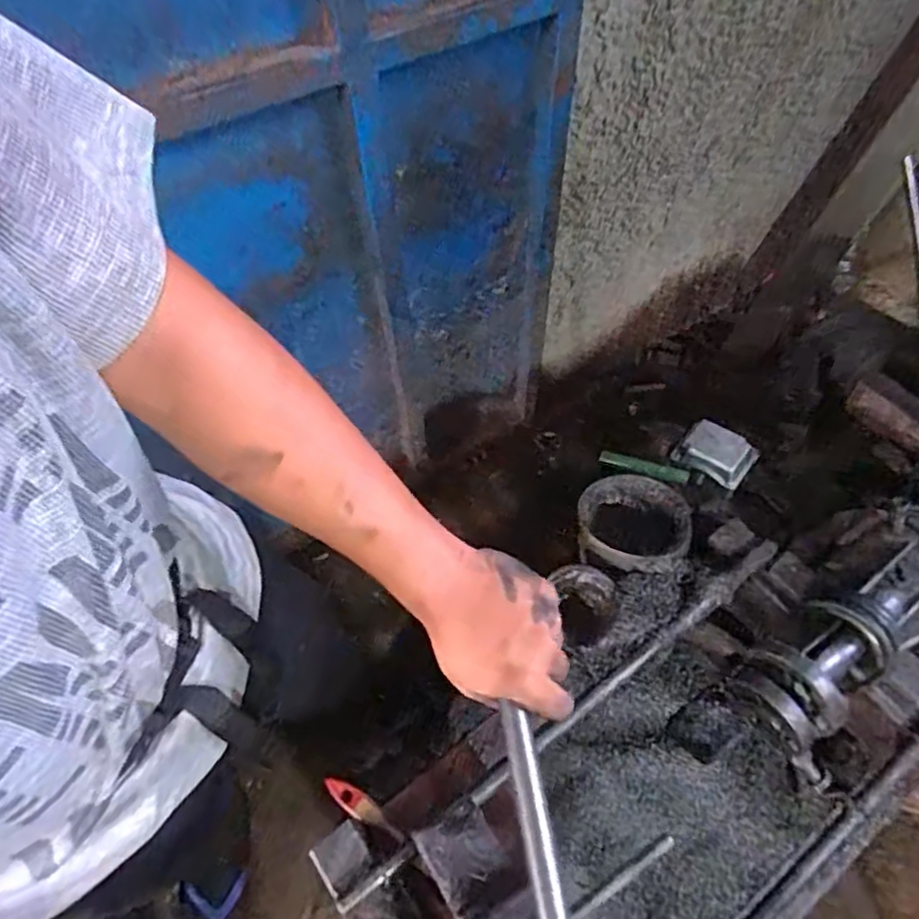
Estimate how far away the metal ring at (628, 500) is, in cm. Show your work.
Edge pixels: (576, 524), (692, 524)
Actual span ≈ 12.9 cm
Span in the image = 692 - 576 = 116 px
Focal length ≈ 650 px
Distance = focal length · actual span / span in the image = 650 · 12.9 / 116 = 72.3 cm
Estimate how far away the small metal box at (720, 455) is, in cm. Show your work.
Edge pixels: (683, 436), (749, 471)
Actual span ≈ 9.3 cm
Span in the image = √((749 - 683)² + (471 - 436)²) = 75 px
Distance = focal length · actual span / span in the image = 650 · 9.3 / 75 = 80.6 cm
